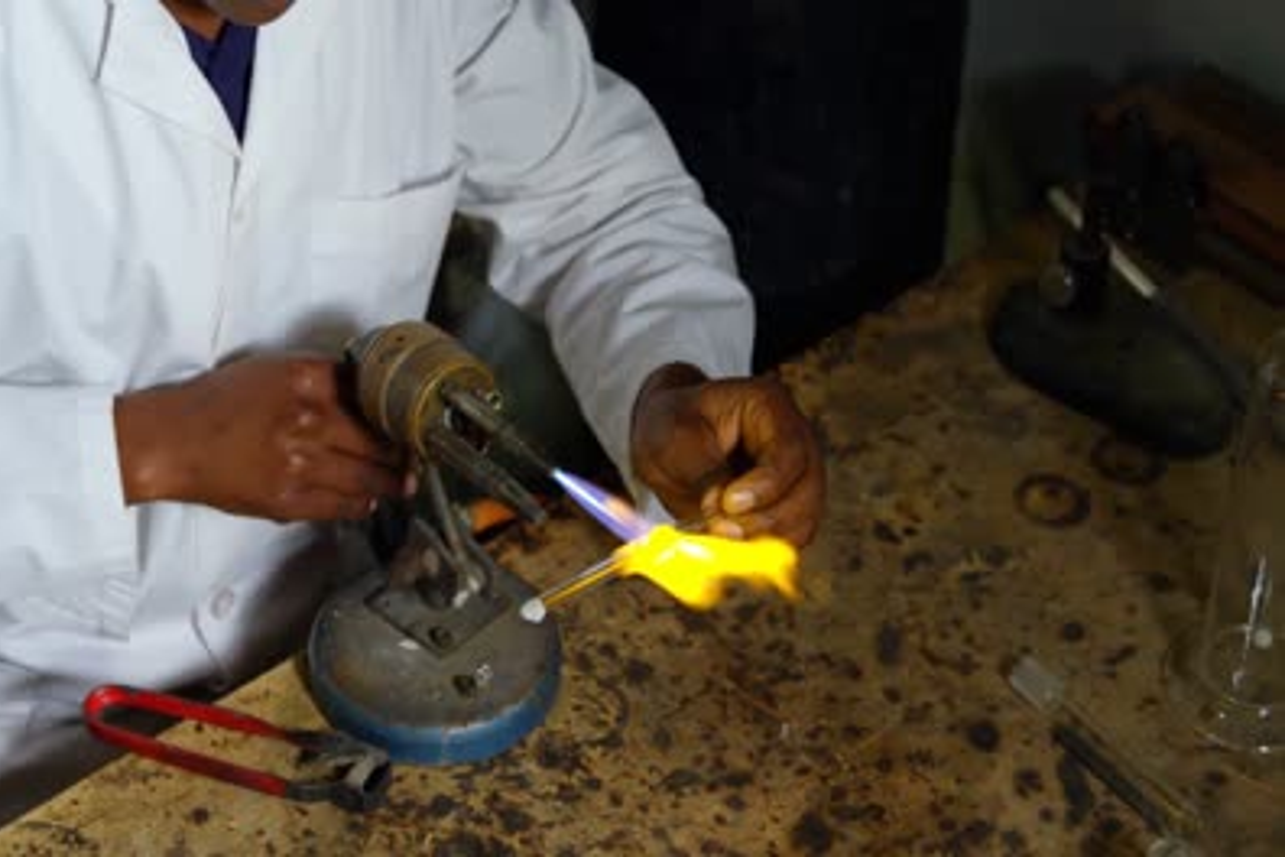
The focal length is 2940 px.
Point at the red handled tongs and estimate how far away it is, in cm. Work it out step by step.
Position in the image: (316, 751)
Edge pixels: (85, 709), (387, 787)
Size in pixels = √((387 - 85)² + (787 - 709)²) = 312 px
Real size ≈ 16.0 cm
Distance = focal length · real size / size in pixels = 2940 · 16.0 / 312 = 150.8 cm
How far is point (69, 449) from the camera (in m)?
1.55
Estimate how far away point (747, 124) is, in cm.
197.6
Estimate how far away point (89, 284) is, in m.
1.58
